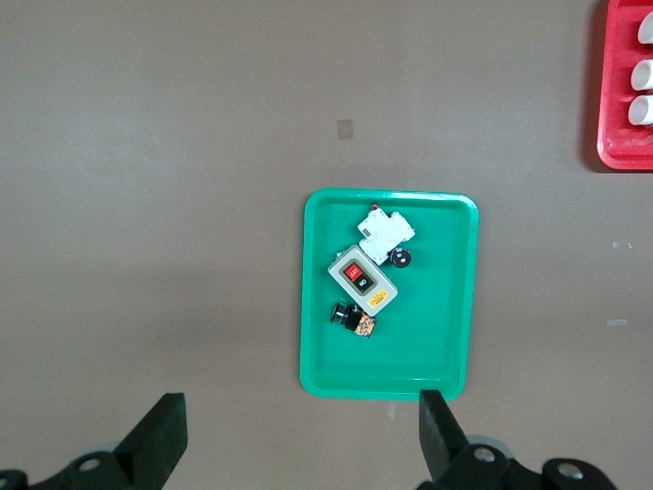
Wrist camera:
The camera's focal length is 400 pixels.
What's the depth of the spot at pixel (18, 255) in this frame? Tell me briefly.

It's about 63.5 cm away.

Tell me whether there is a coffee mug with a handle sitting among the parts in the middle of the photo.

No, there is no coffee mug among those parts.

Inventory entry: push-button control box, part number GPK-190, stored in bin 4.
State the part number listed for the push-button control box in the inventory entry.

The part number listed is GPK-190.

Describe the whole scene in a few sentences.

A green tray sits on a plain grayish-brown surface, holding a few electrical-looking parts, including a light gray box with a red and a black button. Part of a red tray with white cylindrical objects shows at the upper right. Two black gripper fingers reach in from the bottom edge.

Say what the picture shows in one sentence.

The picture shows a top-down view of a green tray holding several electrical-looking components, with part of a red tray at the upper right and black gripper fingers at the bottom.

